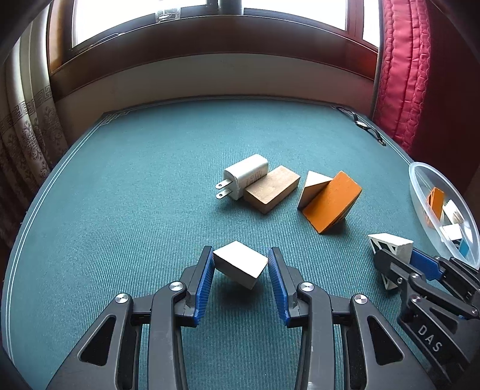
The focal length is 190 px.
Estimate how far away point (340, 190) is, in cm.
15.4
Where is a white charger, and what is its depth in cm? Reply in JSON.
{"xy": [247, 171], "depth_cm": 16.8}
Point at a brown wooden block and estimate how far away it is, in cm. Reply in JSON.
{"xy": [269, 190], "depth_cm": 17.4}
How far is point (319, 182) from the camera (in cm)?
16.0
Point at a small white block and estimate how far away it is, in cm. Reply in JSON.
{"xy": [235, 260], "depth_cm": 10.5}
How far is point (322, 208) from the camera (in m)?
0.162
